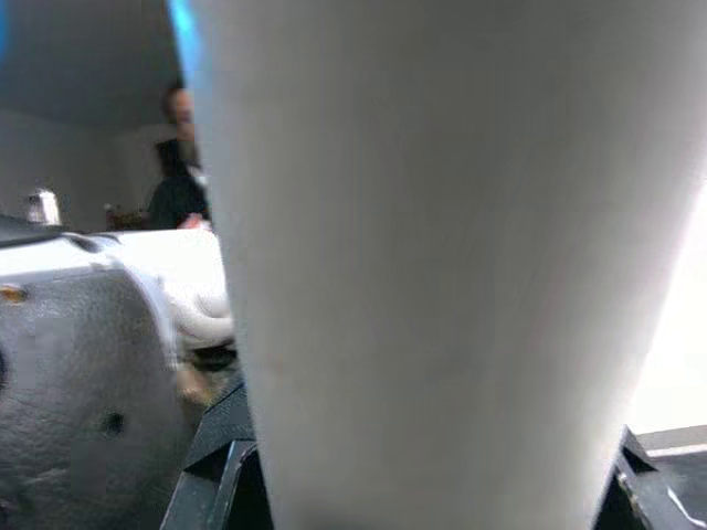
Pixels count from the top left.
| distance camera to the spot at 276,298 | 5 cm |
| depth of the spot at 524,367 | 5 cm |
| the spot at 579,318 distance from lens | 5 cm |
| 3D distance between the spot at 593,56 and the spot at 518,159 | 1 cm |
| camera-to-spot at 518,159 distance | 4 cm |
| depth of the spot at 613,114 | 4 cm |
